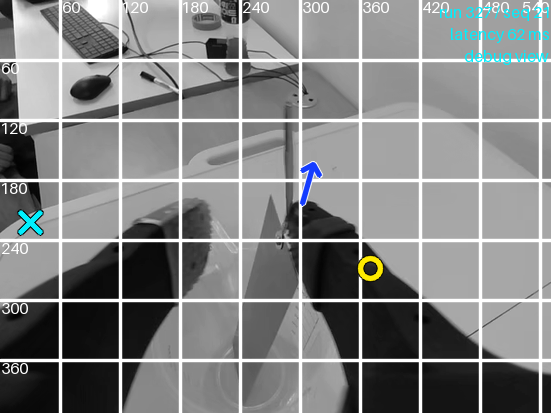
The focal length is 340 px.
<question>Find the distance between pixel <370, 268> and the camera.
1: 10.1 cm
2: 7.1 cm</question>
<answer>2</answer>
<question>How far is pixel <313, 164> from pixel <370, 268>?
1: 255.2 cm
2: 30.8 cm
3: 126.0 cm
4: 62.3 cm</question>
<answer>2</answer>
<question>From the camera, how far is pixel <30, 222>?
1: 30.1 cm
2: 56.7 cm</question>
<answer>1</answer>
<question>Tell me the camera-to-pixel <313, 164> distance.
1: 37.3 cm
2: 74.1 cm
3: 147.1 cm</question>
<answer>1</answer>
